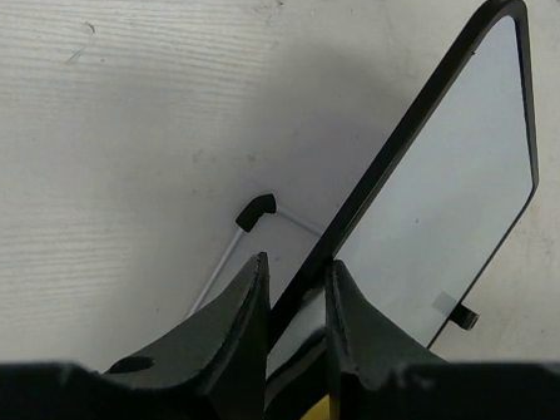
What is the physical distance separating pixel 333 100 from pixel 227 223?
0.308 feet

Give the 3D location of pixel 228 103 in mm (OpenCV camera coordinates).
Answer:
(-27, -58, 270)

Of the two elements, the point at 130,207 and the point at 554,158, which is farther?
the point at 554,158

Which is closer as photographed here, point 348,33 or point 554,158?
point 348,33

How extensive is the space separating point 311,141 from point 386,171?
0.15 meters

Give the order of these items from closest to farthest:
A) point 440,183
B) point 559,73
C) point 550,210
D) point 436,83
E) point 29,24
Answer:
point 436,83, point 440,183, point 29,24, point 559,73, point 550,210

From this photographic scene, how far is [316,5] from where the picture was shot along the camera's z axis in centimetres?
26.9

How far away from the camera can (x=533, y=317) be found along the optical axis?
36.9 cm

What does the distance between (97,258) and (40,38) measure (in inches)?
4.46

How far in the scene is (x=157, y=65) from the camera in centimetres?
25.7

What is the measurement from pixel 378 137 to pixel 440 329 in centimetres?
13.8

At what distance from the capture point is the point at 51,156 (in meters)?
0.26

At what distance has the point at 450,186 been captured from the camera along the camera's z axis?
18.9cm

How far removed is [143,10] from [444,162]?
16.9cm

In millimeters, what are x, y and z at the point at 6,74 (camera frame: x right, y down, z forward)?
(-128, -64, 241)

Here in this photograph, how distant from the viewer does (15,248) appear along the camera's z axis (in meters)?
0.26

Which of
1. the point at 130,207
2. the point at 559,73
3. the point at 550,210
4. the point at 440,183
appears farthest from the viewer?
the point at 550,210

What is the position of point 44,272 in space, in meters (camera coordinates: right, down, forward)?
(-0.124, 0.033, 0.268)

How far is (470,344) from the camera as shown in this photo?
1.173 ft

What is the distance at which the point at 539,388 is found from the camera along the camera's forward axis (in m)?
0.03

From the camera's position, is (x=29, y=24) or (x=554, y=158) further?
(x=554, y=158)

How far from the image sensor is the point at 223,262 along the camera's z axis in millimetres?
292
